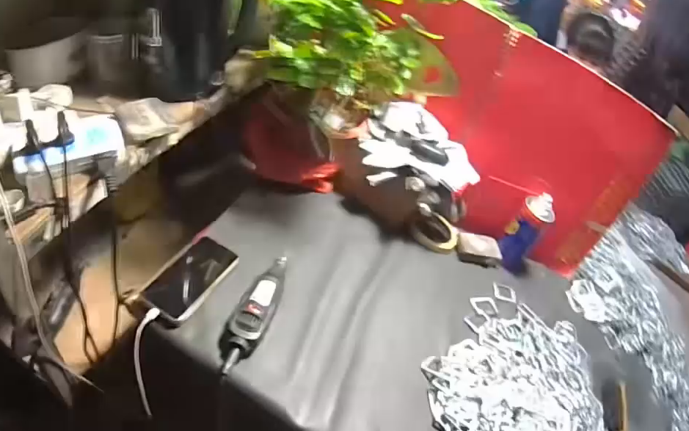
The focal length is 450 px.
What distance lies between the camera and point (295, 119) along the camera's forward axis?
2.579 feet

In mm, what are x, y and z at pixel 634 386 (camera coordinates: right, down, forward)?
(627, 315, 759)

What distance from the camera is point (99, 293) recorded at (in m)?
0.74

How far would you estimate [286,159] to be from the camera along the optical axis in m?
0.85

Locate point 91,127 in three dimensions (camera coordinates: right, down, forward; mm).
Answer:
(-320, -126, 515)

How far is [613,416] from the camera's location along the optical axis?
686 millimetres

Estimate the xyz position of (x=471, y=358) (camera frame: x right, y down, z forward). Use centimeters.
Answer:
(20.7, 21.6, 67.3)

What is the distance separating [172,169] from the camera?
3.473 feet

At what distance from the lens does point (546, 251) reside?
0.90 meters

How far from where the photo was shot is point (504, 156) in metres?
0.78

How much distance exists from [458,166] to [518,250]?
23.7 centimetres

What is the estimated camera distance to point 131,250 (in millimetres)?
847

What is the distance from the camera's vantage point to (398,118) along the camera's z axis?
0.80m
